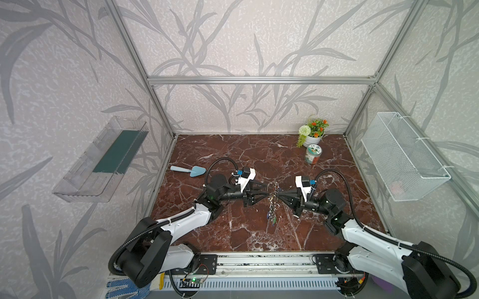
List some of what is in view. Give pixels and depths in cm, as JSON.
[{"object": "aluminium base rail", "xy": [308, 272], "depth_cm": 74.0}, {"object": "potted artificial flower plant", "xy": [312, 133], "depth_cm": 106.6}, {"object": "white wire mesh basket", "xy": [404, 173], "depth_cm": 79.6}, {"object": "small printed jar", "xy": [313, 152], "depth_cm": 103.6}]
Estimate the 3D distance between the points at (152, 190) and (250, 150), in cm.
60.5
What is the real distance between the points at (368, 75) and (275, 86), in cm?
49.3
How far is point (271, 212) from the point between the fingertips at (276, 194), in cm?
8.9
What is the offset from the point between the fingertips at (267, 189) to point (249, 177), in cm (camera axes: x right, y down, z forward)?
-7.1, -5.7, -6.3
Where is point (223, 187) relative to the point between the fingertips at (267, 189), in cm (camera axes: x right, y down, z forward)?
-15.8, -2.6, -8.9
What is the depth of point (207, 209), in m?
0.607
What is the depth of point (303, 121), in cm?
122.3
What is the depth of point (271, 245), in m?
0.800
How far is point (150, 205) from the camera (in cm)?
94.4
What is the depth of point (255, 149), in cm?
116.1
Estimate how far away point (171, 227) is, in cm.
47.0
